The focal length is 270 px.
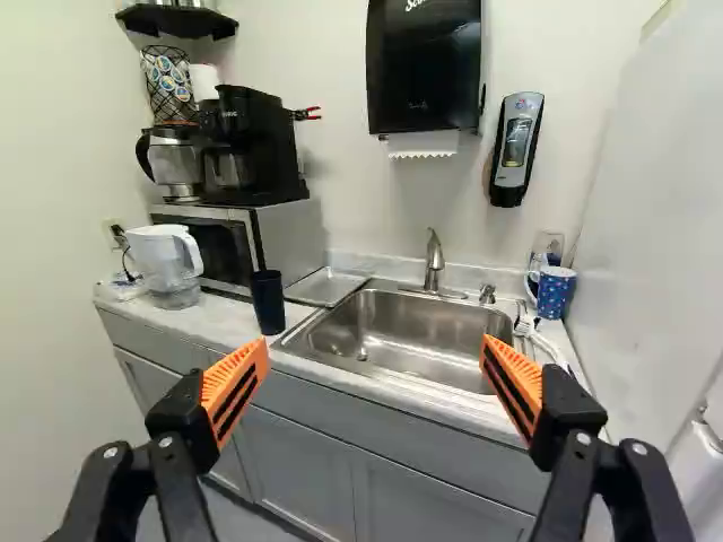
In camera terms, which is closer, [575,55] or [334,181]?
[575,55]

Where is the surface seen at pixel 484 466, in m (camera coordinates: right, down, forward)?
(0.214, 0.355, 0.513)

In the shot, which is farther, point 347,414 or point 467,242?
point 467,242

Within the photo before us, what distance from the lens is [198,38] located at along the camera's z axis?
1.056 m

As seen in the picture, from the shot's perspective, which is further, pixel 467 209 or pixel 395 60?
pixel 467 209

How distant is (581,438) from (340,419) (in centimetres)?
62.3

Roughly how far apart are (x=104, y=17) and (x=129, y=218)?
662 millimetres

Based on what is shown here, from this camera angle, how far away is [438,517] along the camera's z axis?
624 mm

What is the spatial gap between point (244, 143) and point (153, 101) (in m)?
0.506

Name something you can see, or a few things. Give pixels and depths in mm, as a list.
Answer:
- flat tray (327, 286): 995 mm
- microwave (289, 244): 958 mm
- dark cup (269, 302): 722 mm
- sink (395, 334): 976 mm
- faucet (433, 260): 920 mm
- spotted blue mug (552, 293): 750 mm

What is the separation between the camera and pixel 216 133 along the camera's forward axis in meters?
0.790

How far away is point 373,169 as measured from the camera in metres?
0.984

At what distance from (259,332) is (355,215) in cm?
57.6

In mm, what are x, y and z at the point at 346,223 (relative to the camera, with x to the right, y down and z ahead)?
(-107, -243, 1104)

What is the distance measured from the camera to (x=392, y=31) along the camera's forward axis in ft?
2.097

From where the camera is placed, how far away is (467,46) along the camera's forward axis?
1.954ft

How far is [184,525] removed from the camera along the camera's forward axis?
0.078 meters

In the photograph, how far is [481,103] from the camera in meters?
0.715
